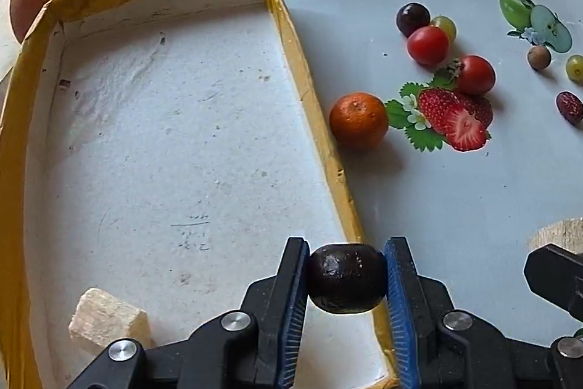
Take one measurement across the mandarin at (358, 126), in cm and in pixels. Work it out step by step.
Actual size ≈ 3.5 cm
Opposite edges: (358, 91), (358, 150)
Size in pixels = 150 − 91 = 59 px
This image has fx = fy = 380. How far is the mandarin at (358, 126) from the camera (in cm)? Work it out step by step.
Depth = focal length × actual size / size in pixels = 380 × 3.5 / 59 = 22.5 cm
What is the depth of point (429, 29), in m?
0.273
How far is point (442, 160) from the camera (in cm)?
24.7
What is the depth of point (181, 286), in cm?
18.0
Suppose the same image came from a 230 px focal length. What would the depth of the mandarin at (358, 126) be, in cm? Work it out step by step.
Depth = focal length × actual size / size in pixels = 230 × 3.5 / 59 = 13.6 cm
